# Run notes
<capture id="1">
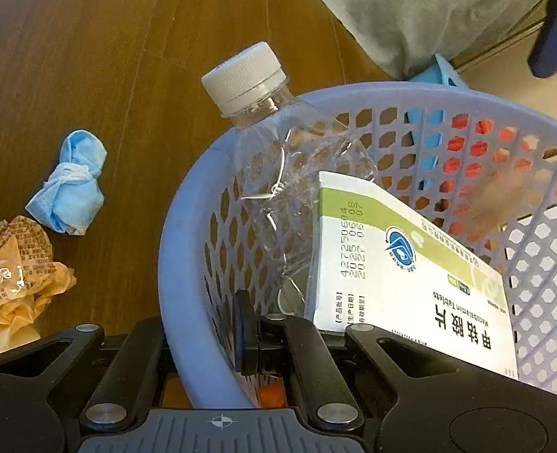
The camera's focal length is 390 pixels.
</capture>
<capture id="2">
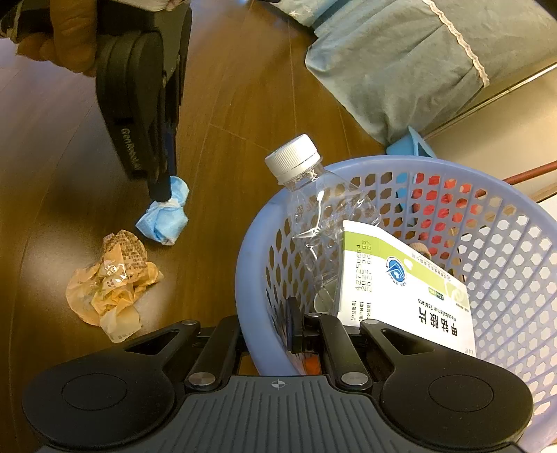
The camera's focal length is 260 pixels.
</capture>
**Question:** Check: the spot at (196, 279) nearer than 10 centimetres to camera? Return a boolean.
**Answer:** False

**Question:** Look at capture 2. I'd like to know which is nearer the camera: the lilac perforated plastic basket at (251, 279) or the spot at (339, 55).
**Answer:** The lilac perforated plastic basket at (251, 279)

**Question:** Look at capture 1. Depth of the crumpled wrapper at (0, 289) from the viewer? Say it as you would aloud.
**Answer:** Sixteen centimetres

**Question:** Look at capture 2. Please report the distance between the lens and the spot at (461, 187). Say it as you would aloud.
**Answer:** Seventeen centimetres

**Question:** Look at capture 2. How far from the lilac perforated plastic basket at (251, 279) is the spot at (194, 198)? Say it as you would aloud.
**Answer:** Seventeen centimetres

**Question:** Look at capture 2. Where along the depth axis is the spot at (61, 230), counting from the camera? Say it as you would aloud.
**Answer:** Sixteen centimetres

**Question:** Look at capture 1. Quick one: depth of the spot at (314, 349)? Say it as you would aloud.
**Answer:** Eight centimetres

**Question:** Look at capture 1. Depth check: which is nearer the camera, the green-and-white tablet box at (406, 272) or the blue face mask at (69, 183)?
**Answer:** The green-and-white tablet box

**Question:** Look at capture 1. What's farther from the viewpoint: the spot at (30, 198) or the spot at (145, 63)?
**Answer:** The spot at (145, 63)

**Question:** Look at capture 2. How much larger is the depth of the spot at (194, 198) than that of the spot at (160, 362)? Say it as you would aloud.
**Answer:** Nineteen centimetres

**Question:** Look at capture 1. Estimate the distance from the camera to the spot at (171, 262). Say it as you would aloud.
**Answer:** Ten centimetres

